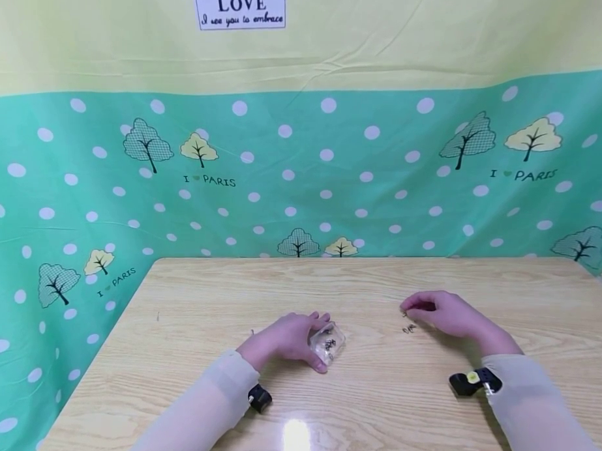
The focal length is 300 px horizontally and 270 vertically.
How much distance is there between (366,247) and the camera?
77.2 cm

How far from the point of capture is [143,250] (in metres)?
0.76

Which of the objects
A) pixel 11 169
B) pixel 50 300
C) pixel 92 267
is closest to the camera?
pixel 11 169

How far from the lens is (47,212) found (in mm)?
542

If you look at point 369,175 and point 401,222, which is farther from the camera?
point 401,222

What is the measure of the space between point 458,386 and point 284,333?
0.889ft

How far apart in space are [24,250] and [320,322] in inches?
22.24

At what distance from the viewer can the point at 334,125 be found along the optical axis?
56.5 centimetres

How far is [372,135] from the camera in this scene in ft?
1.88

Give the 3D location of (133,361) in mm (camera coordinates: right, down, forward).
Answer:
(-314, 284, 539)

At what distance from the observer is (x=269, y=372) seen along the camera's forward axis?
1.736 feet

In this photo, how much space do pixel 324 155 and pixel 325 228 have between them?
0.676 ft

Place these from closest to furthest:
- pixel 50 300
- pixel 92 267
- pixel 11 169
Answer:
pixel 11 169 < pixel 50 300 < pixel 92 267

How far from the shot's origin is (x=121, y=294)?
73.9cm

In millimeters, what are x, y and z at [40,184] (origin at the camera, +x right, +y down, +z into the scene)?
(-499, -88, 525)

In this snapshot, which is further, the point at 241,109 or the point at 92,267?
the point at 92,267

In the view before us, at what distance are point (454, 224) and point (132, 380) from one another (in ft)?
2.42

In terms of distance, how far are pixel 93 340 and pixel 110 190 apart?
0.40 m

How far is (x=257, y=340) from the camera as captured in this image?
472mm

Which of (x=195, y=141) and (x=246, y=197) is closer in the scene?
(x=195, y=141)

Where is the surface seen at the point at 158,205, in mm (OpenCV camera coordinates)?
(-337, -52, 681)

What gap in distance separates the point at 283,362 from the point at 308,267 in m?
0.27

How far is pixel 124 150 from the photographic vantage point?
58.7cm
